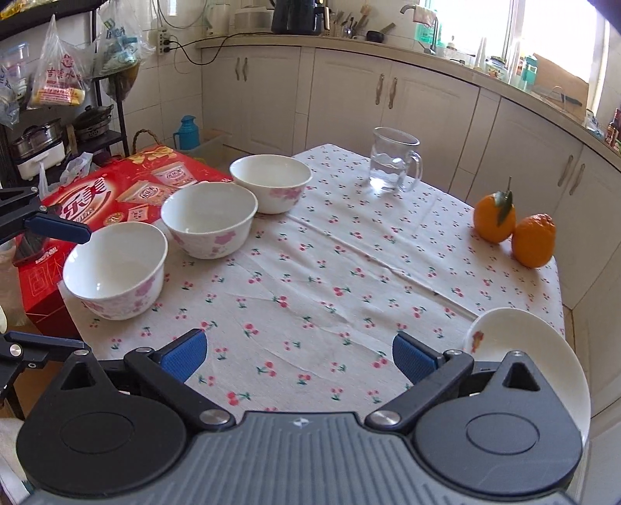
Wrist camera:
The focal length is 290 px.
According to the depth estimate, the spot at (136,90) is 1230 mm from the camera.
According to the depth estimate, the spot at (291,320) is 268 mm from the camera.
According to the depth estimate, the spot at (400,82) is 950 mm from the camera.
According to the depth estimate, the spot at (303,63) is 1134 mm from the camera.
